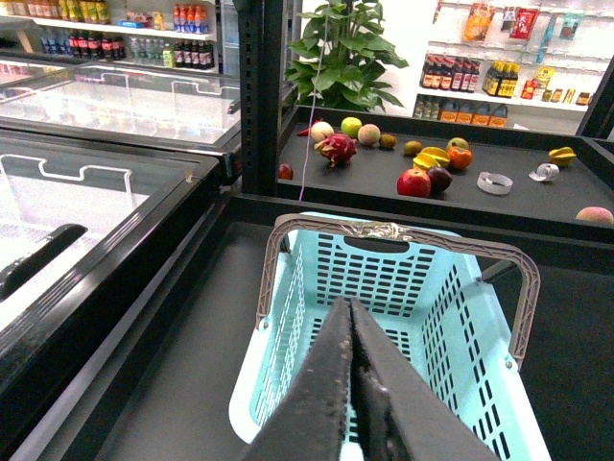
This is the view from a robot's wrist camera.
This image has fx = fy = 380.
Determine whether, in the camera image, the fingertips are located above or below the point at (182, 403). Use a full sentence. In the camera image, the fingertips are above the point at (182, 403).
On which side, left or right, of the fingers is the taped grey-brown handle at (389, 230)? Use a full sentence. Aligning the TCP with the taped grey-brown handle at (389, 230) requires a shift to the right.
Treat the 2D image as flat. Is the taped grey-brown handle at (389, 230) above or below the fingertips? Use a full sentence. In the 2D image, the taped grey-brown handle at (389, 230) is above the fingertips.
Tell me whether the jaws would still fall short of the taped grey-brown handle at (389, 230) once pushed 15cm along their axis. Yes
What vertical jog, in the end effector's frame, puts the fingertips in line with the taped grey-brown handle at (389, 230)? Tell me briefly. The gripper should go 12.6cm down.
